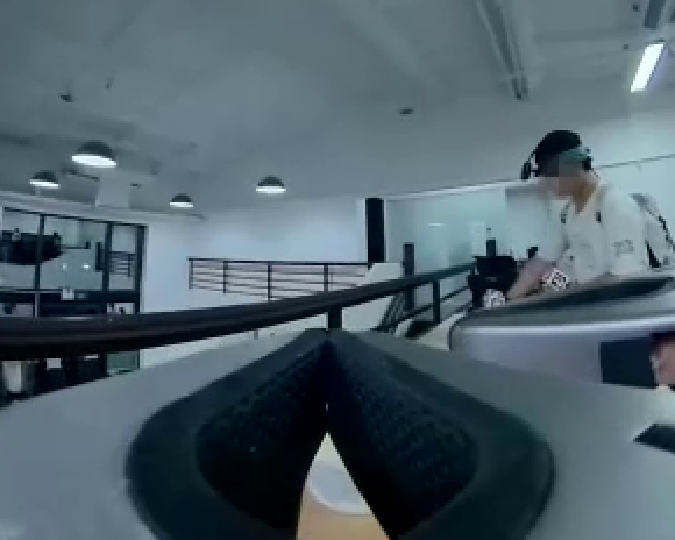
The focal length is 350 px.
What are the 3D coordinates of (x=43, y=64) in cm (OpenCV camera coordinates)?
(-367.9, -224.8, 298.9)

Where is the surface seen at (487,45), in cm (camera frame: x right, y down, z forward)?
(182.0, -250.1, 334.0)

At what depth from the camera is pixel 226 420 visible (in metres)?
0.077

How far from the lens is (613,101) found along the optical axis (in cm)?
397.4

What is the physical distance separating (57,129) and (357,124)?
5.136 metres

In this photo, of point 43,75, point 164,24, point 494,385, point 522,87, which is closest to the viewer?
point 494,385

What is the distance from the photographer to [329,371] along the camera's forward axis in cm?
11.4

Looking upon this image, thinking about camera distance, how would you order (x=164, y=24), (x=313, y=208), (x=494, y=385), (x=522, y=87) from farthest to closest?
(x=313, y=208) > (x=522, y=87) > (x=164, y=24) > (x=494, y=385)

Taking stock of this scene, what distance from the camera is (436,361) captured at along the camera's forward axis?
9.3cm

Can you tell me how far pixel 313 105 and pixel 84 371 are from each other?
659.4 cm

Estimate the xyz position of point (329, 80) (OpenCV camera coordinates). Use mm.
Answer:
(-94, -2388, 4006)

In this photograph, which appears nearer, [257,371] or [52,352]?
[257,371]

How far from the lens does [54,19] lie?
2335mm

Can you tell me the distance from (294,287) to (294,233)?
3.131ft

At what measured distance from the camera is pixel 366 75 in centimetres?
394.5

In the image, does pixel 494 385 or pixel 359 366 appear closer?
pixel 494 385

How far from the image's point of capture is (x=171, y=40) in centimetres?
296.1

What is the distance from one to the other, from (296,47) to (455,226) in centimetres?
368.8

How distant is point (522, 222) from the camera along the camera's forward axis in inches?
205.68

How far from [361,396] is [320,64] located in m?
4.290

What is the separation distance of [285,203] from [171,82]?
2.882m

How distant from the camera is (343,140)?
216.79 inches

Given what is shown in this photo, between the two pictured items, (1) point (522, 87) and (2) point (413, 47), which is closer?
(2) point (413, 47)
